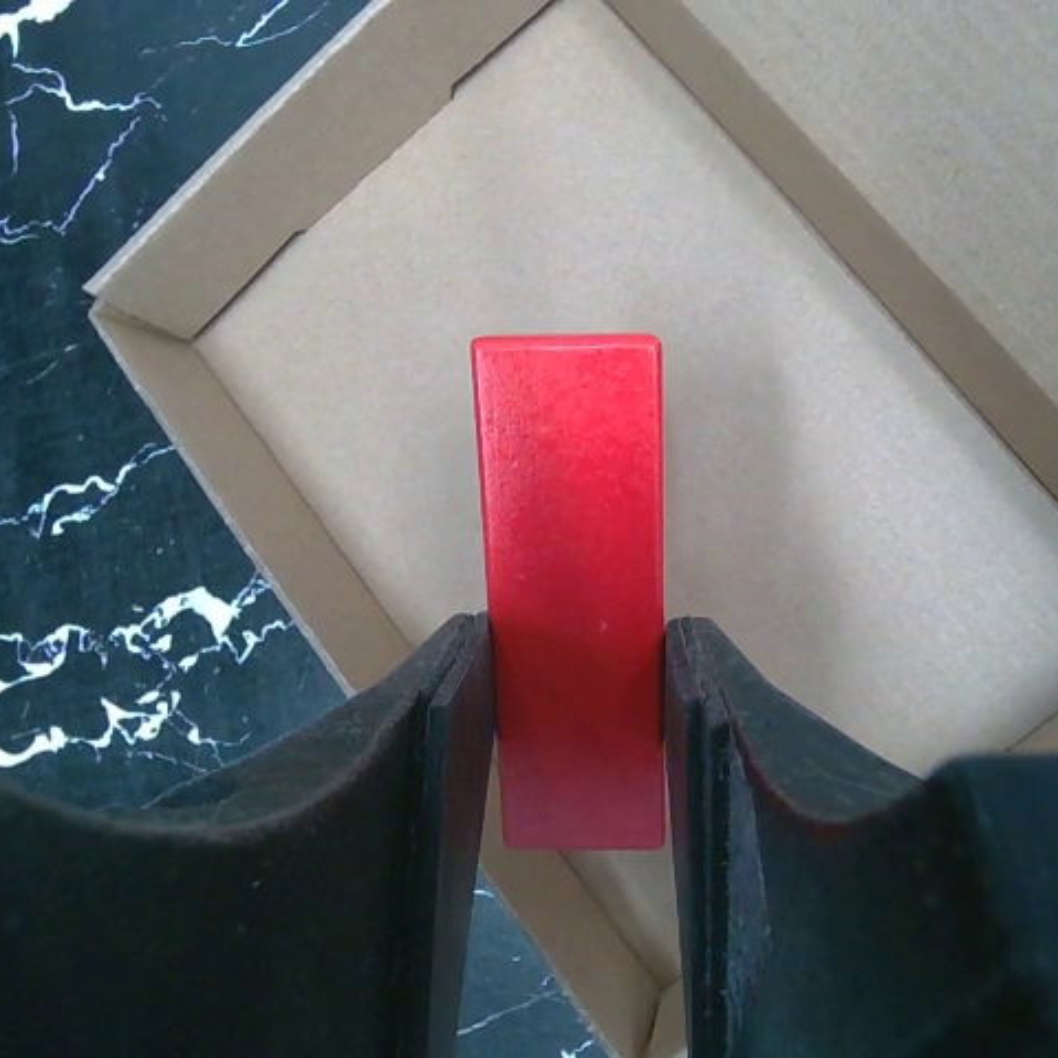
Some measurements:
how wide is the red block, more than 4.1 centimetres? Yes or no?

no

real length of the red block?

~8.5 centimetres

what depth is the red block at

~12.7 centimetres

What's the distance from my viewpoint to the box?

~17.9 centimetres

